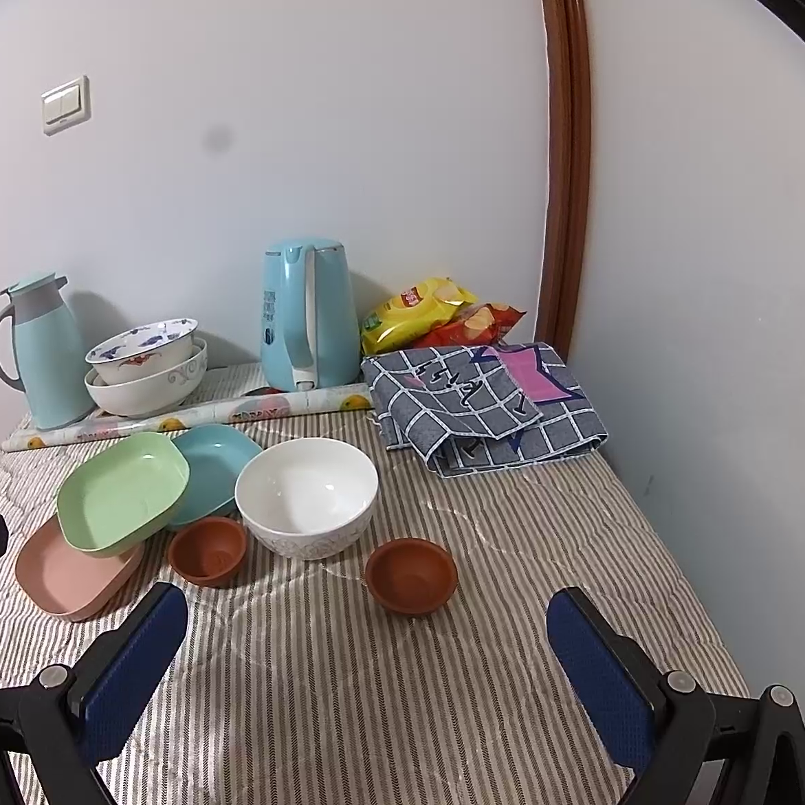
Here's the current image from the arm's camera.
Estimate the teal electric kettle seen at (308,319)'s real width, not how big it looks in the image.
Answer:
13 cm
